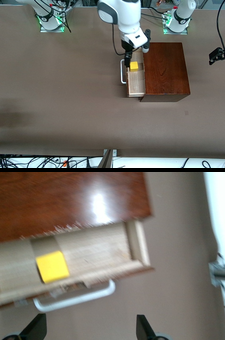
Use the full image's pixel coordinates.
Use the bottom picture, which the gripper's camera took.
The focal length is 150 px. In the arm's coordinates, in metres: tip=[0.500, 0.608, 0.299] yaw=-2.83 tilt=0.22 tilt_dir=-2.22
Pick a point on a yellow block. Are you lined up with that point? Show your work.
Yellow block: at (52, 266)
Where the gripper would land: (79, 283)
Error right in the image ≈ -0.061 m
Error up in the image ≈ 0.055 m
Image right, in the arm's axes = (cos(yaw), sin(yaw)) = (cos(-2.83), sin(-2.83)) = (-0.952, -0.307)
Image up, in the arm's axes = (-sin(yaw), cos(yaw)) = (0.307, -0.952)
Move = error right × image right + error up × image up = -0.061 × (-0.952, -0.307) + 0.055 × (0.307, -0.952) = (0.075, -0.034) m
Target = tip + move = (0.500, 0.608) + (0.075, -0.034) = (0.575, 0.574) m
Length of the move = √(0.075² + (-0.034)²) = 0.082 m
Lined up (within 0.02 m)? 0.082 ≥ 0.02, so no
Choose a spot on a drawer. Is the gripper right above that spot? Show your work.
Drawer: at (93, 252)
Where the gripper would land: (79, 283)
Error right in the image ≈ 0.027 m
Error up in the image ≈ 0.086 m
Image right, in the arm's axes = (cos(yaw), sin(yaw)) = (cos(-2.83), sin(-2.83)) = (-0.952, -0.307)
Image up, in the arm's axes = (-sin(yaw), cos(yaw)) = (0.307, -0.952)
Move = error right × image right + error up × image up = 0.027 × (-0.952, -0.307) + 0.086 × (0.307, -0.952) = (0.001, -0.090) m
Target = tip + move = (0.500, 0.608) + (0.001, -0.090) = (0.501, 0.518) m
Length of the move = √(0.001² + (-0.090)²) = 0.090 m
Lined up (within 0.02 m)? 0.090 ≥ 0.02, so no
